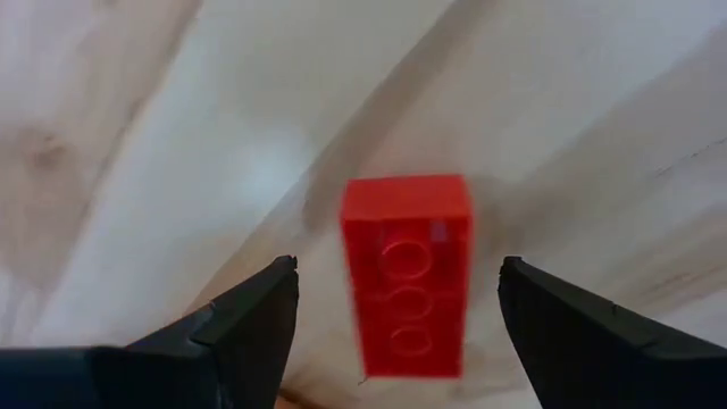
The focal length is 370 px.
- So how far away from us is the red block at x=406, y=273 in this picture? Give it in cm.
= 9.6
